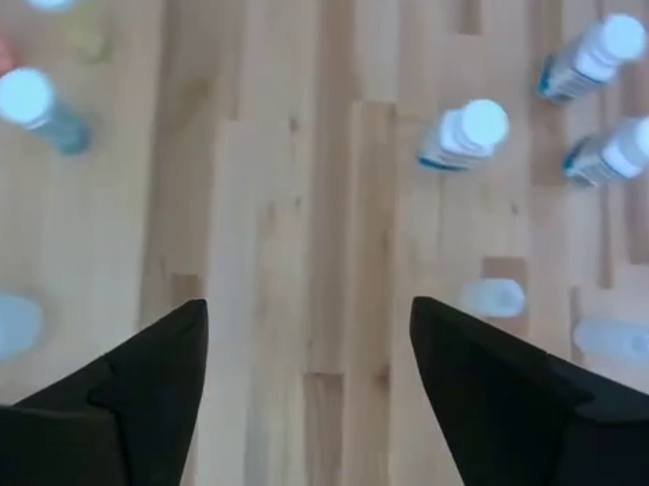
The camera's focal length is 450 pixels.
- If the pale blue-capped bottle at 29,105 were pushed straight away from the white bottle at 462,140, which way would it move from the camera's view, right or left?
- left
- Would moving the pale blue-capped bottle at 29,105 a bit to the left, as the camera sees it, bring it sideways closer to the white bottle at 462,140?
- no
- Is it correct to say that the pale blue-capped bottle at 29,105 sits nearer to the camera than the white bottle at 462,140?
- yes
